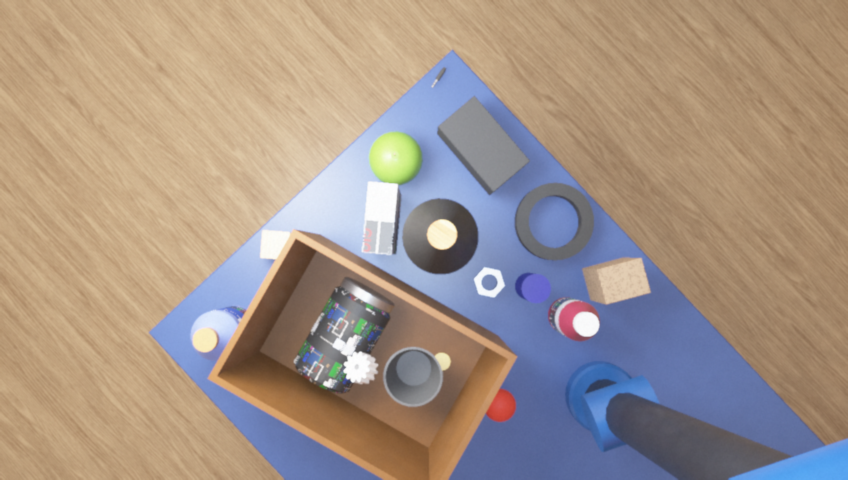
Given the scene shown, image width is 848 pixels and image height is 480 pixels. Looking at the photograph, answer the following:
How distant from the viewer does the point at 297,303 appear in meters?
1.05

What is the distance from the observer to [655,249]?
5.461ft

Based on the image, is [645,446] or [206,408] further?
[206,408]

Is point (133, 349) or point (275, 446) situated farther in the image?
point (133, 349)

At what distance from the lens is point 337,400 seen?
3.355 ft

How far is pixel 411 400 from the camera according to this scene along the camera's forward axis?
0.99 m

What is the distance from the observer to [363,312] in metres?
0.96

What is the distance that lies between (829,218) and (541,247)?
1000 mm

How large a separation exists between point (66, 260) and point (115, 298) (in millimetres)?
144

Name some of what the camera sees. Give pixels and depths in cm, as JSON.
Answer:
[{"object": "nut", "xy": [495, 288], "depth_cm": 103.5}]

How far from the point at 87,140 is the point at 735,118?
1507 mm

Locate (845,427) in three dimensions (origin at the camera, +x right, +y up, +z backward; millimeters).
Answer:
(971, -432, -1656)

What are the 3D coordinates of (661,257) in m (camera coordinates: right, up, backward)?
(0.550, -0.041, -1.664)

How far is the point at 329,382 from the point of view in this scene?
0.96 metres

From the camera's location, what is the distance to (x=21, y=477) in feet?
5.43

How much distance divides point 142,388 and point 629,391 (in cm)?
119.0

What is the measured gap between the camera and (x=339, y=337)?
96.2 centimetres
